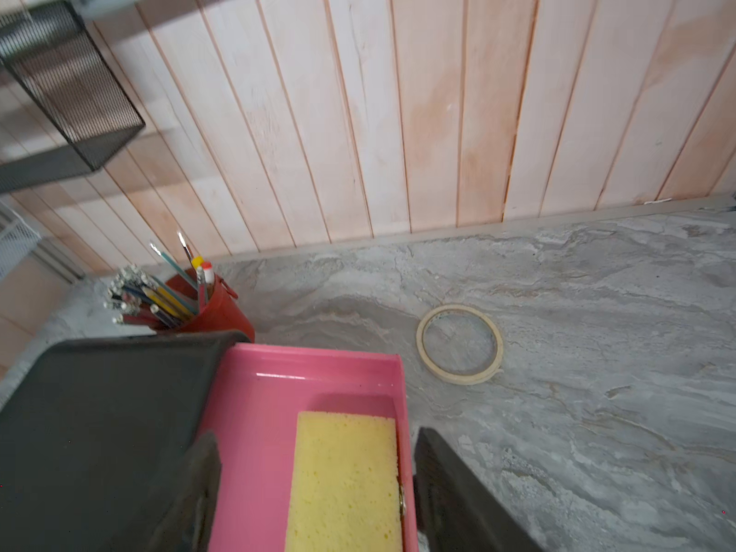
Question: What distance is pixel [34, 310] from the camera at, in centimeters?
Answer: 56.3

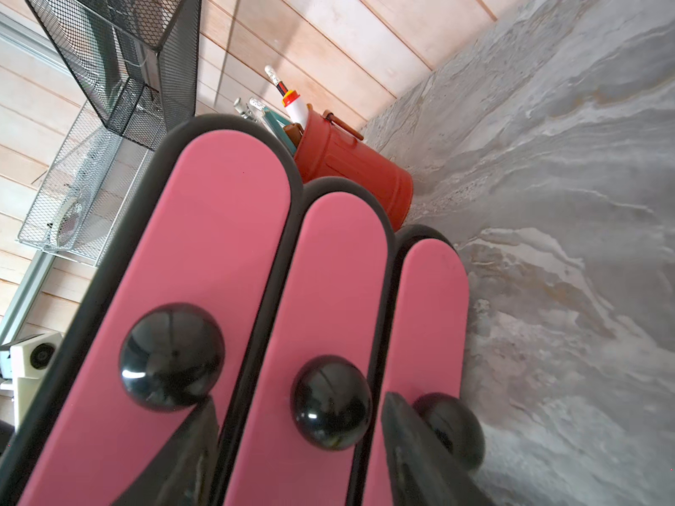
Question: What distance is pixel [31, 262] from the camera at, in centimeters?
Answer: 51.6

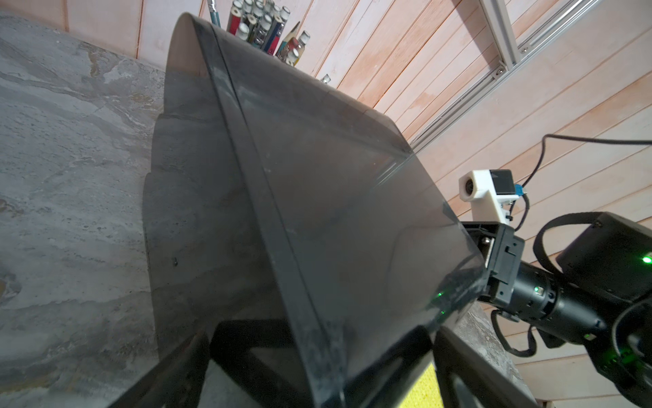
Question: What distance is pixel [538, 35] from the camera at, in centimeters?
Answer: 56.3

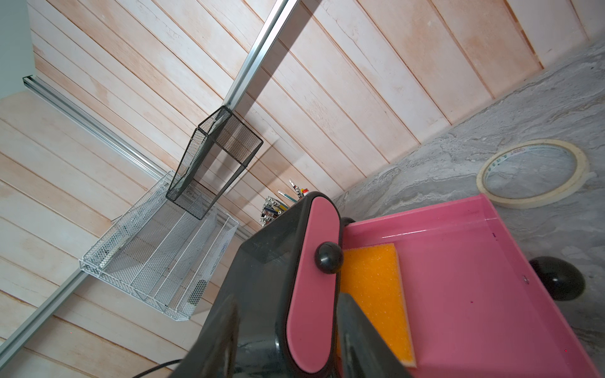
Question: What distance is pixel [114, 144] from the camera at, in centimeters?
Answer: 78.0

